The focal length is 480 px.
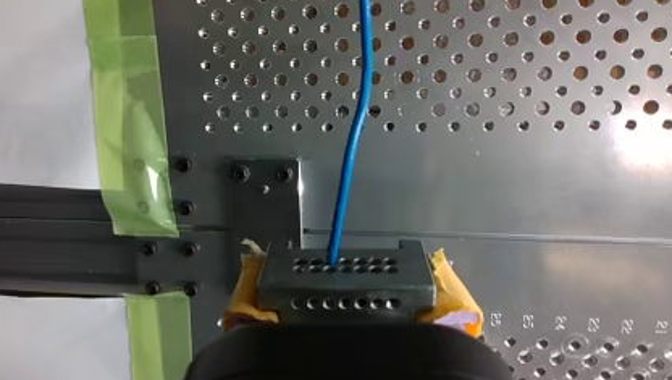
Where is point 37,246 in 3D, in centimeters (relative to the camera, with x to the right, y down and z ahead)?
(-23.2, 4.4, 37.9)

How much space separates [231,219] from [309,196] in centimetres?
5.7

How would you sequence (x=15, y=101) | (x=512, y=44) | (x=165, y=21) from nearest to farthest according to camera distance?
(x=512, y=44) → (x=165, y=21) → (x=15, y=101)

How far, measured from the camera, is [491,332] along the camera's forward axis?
0.32 m

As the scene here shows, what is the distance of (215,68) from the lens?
0.32m

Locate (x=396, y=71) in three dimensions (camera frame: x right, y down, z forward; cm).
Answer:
(3.7, -7.3, 30.2)

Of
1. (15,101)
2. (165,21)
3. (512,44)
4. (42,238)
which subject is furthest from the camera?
(42,238)

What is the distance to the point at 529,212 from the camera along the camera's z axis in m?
0.30

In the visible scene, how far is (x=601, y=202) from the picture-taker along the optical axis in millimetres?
295

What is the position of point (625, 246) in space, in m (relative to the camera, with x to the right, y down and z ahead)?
(0.177, 0.035, 0.297)

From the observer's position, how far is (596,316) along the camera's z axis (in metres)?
0.31

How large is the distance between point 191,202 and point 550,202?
23.6cm

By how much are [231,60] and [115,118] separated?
9.2cm

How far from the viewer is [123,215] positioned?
347 mm

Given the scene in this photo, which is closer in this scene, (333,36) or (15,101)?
(333,36)

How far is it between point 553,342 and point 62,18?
390 millimetres

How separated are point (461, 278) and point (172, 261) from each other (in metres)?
0.20

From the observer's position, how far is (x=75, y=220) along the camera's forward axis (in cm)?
36.9

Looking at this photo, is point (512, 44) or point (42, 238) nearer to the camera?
point (512, 44)

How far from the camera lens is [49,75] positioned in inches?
13.37

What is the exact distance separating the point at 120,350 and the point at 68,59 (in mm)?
214

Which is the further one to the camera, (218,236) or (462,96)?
(218,236)

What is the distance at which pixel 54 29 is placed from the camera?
1.096 ft
